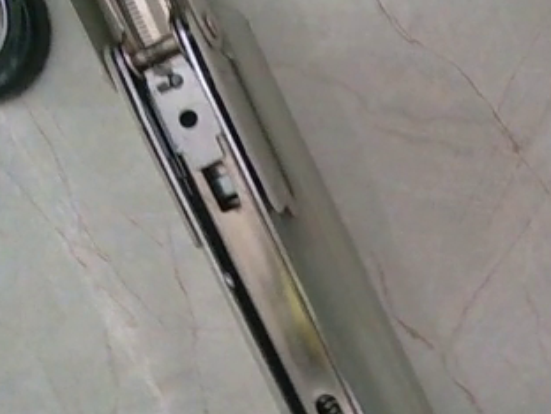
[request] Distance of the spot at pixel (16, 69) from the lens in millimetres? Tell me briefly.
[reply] The camera is 173 mm from the spot at pixel (16, 69).
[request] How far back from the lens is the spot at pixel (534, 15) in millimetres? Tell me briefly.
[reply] 158 mm.
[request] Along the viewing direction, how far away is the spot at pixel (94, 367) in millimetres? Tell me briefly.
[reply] Maybe 192 mm.
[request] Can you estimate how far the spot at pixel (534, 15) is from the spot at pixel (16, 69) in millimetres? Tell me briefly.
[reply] approx 123 mm
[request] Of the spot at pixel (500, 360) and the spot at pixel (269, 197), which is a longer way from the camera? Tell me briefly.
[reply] The spot at pixel (500, 360) is deeper.
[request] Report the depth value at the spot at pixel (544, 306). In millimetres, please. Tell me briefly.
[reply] Approximately 170 mm.
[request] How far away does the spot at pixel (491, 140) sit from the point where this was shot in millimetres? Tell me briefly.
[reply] 165 mm or so.
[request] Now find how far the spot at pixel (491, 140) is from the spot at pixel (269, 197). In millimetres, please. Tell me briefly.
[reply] Roughly 58 mm in a straight line.
